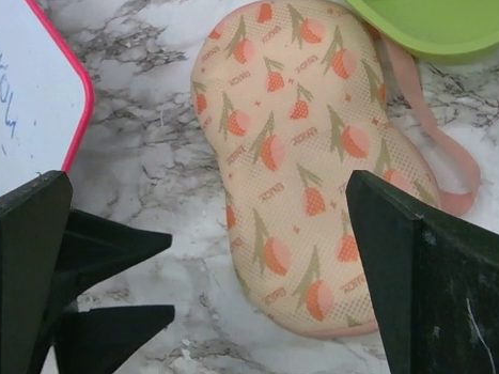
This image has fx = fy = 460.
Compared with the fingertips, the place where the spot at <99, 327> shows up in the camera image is lower.
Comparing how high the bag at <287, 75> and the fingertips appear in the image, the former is higher.
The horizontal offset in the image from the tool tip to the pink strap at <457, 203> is 20cm right.
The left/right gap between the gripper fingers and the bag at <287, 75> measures 7cm right.
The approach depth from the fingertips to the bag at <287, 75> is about 22cm.
